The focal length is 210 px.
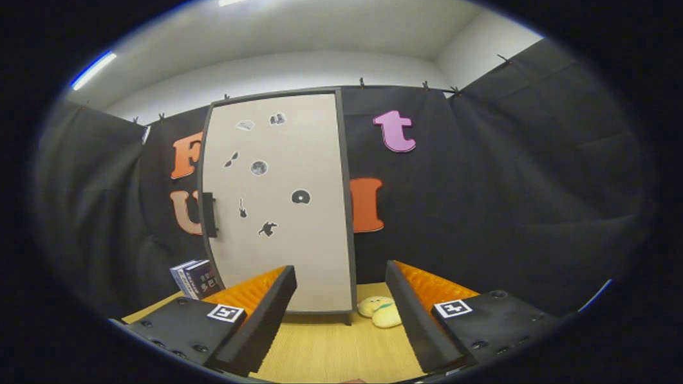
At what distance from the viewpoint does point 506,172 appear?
77.9 centimetres

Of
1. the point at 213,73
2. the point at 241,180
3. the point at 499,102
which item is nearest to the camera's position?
the point at 241,180

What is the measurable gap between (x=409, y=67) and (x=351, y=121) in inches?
40.71

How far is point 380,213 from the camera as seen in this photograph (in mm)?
959

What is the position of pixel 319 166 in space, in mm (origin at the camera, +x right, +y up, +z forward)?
(-53, 71, 502)

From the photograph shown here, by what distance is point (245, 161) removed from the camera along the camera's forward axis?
0.489 meters

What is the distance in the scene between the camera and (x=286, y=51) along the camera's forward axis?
134.1 centimetres

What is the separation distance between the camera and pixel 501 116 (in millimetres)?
770

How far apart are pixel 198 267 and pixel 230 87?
1378 mm

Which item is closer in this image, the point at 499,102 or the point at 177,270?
the point at 177,270

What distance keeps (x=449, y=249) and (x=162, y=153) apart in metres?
1.788

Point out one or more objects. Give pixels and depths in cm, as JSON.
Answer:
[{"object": "closed cabinet door", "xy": [282, 213], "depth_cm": 48.7}, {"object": "handle", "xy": [208, 213], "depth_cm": 44.6}]

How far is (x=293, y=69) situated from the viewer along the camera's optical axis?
1.291m

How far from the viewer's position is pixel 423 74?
1.410m

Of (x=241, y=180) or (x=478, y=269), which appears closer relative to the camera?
(x=241, y=180)

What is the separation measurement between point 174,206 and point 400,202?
1222mm

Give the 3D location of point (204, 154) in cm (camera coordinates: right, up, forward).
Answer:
(-37.3, 11.9, 47.9)

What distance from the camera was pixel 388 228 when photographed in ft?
3.130
